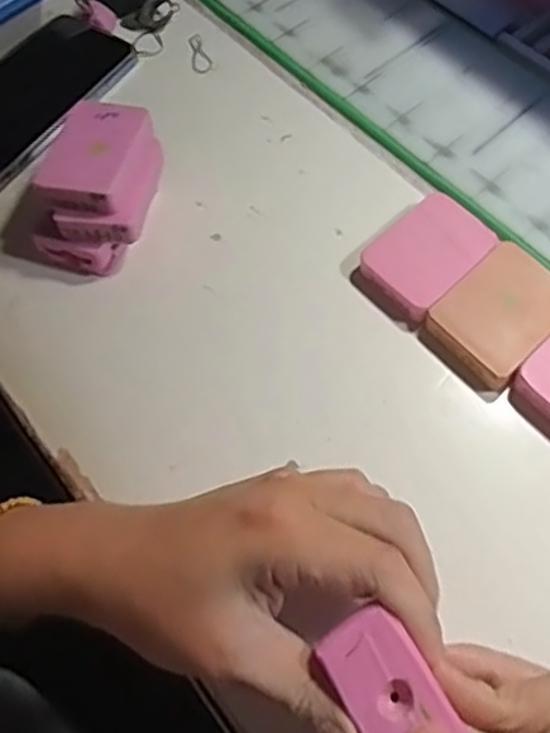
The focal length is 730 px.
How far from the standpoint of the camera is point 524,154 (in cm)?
43.3

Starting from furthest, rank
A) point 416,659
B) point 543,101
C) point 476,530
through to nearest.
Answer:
point 543,101
point 476,530
point 416,659

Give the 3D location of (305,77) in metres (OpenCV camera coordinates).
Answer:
(0.020, -0.201, 0.479)

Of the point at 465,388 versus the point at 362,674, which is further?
the point at 465,388

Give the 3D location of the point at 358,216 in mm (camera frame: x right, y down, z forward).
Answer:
(51, -91, 431)

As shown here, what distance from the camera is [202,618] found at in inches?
11.24

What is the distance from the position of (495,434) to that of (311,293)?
0.410 feet

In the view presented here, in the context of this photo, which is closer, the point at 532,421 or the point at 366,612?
the point at 366,612

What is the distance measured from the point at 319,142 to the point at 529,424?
21.9cm

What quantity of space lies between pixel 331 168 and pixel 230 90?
0.320ft

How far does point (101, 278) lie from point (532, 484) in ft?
0.859

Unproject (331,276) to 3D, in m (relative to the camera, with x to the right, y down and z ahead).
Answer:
(0.033, -0.054, 0.420)

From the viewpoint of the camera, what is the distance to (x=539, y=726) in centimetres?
26.1

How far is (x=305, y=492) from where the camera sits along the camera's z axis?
0.968 feet

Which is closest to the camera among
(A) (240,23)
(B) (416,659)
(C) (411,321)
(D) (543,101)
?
(B) (416,659)

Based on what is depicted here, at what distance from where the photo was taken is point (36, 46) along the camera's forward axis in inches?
19.86

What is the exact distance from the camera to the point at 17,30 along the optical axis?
49.0 centimetres

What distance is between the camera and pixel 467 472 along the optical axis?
0.375m

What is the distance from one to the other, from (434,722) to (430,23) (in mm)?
424

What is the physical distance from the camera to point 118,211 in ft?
1.298

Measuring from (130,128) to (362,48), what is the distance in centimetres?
18.1

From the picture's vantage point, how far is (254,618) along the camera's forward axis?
0.288 m

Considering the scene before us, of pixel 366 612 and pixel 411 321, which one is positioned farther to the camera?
pixel 411 321
